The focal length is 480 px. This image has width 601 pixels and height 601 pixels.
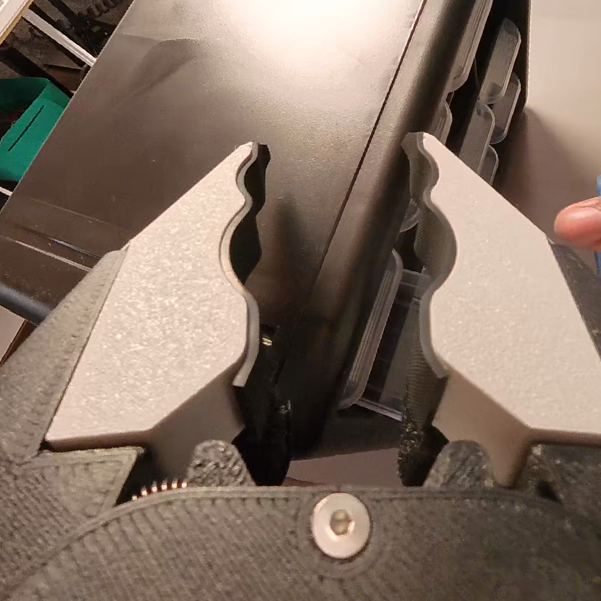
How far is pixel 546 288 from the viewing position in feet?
0.270

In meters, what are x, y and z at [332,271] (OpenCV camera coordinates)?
(0.010, -0.010, 0.143)

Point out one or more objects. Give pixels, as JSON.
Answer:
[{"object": "clear drawer fronts", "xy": [503, 59]}]

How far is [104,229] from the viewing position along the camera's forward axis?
0.181 m

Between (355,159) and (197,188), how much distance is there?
0.195ft

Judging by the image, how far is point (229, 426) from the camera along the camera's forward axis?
79 millimetres

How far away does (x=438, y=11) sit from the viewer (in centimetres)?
14.9

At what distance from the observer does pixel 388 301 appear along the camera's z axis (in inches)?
7.17

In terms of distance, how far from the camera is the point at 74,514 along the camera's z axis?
2.50 inches

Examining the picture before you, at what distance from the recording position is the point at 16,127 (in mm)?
1663

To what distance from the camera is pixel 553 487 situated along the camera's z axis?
61mm

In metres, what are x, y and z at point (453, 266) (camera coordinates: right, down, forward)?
(0.029, -0.007, 0.088)

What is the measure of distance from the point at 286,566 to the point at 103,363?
1.58 inches
